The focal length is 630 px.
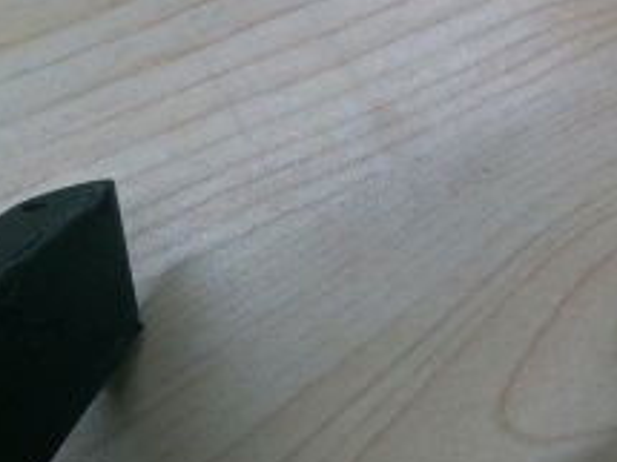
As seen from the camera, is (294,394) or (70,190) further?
(294,394)

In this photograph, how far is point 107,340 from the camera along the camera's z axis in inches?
3.42

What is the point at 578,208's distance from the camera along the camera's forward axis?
114 mm

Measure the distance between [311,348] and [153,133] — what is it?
0.05m

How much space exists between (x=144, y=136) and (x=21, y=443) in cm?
7.1

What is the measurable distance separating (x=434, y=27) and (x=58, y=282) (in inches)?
3.59

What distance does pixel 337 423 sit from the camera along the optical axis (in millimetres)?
107

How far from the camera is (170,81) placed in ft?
0.43

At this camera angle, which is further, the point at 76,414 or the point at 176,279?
the point at 176,279

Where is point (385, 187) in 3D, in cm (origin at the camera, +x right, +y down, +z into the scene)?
(1.5, -0.8, 12.0)

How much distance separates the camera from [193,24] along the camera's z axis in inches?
5.36

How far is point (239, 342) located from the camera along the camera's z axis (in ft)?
0.37

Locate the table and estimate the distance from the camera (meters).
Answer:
(440, 99), 0.125 meters

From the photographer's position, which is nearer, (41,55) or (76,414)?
(76,414)

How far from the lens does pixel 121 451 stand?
0.11 meters

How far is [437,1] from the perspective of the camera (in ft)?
0.43

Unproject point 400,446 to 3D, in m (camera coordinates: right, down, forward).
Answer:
(0.016, 0.036, 0.104)
